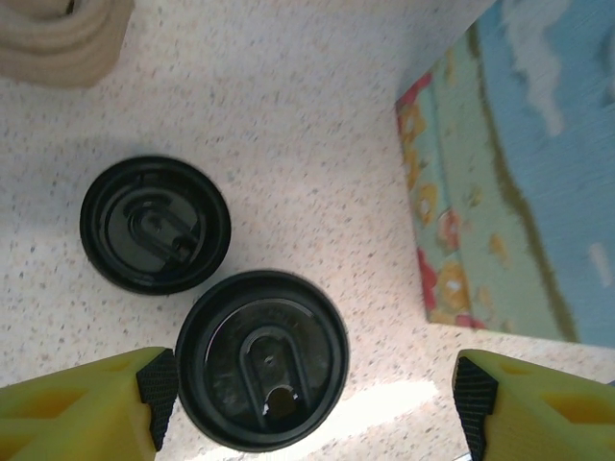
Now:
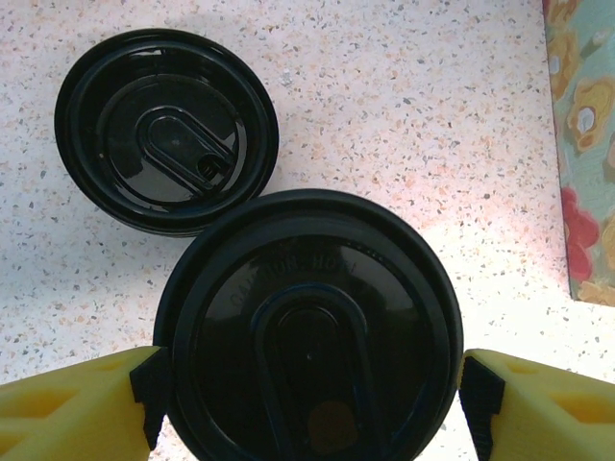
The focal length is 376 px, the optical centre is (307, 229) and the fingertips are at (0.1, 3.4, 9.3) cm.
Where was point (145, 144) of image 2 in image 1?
[134, 229]
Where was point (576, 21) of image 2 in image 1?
[415, 145]
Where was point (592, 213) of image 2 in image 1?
[432, 266]
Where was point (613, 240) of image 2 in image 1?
[444, 283]
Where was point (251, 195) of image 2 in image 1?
[212, 266]
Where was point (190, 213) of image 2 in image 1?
[170, 280]
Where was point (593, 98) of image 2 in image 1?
[427, 194]
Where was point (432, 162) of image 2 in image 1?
[334, 233]
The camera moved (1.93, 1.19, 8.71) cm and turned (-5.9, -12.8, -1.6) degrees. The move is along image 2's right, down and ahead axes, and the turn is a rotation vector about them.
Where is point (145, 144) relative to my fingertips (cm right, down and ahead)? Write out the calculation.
Same point in image 1: (134, 229)
Lens distortion: small
Corrected for the turn = (134, 229) rotated by (5.9, 12.8, 1.6) degrees = (228, 188)
Disparity in x = 228 - 145 = 83 px
Pixels from centre = 228 - 307 = -79 px
Depth = (focal length · move right - pixels from centre · move ahead) / disparity = (376 · 1.93 - (-79) · 8.71) / 83 = (725.68 - (-688.09)) / 83 = 1413.77 / 83 = 17.0 cm
Right of the camera = (x - centre x) · depth / focal length = (145 - 307) · 17.0 / 376 = -7.3 cm
Down from the camera = (y - centre y) · depth / focal length = (144 - 229) · 17.0 / 376 = -3.8 cm
Offset = (right, down, depth) - fingertips = (-7.3, -3.8, 17.0) - (0.1, 3.4, 9.3) = (-7.4, -7.2, 7.7) cm
Is that point where the fingertips would close? no
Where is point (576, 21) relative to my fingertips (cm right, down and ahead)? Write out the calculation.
Same point in image 1: (415, 145)
Lens distortion: small
Corrected for the turn = (415, 145) rotated by (5.9, 12.8, 1.6) degrees = (522, 97)
Disparity in y = 97 - 21 = 76 px
Pixels from centre = 97 - 229 = -132 px
Depth = (focal length · move down - pixels from centre · move ahead) / disparity = (376 · 1.19 - (-132) · 8.71) / 76 = (447.44 - (-1149.72)) / 76 = 1597.16 / 76 = 21.0 cm
Right of the camera ≈ 15.2 cm
Down from the camera ≈ -11.8 cm
Offset = (right, down, depth) - fingertips = (15.2, -11.8, 21.0) - (0.1, 3.4, 9.3) = (15.1, -15.2, 11.7) cm
Is that point where the fingertips would close? no
